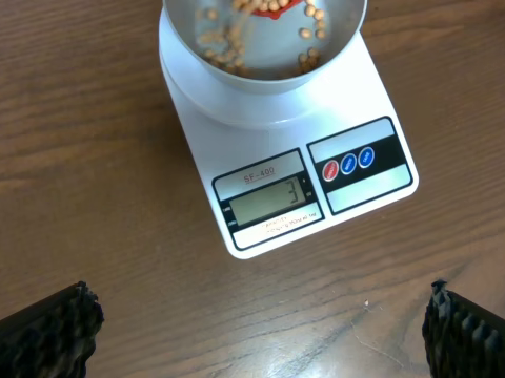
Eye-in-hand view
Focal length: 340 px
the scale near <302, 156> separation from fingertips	0.164 m
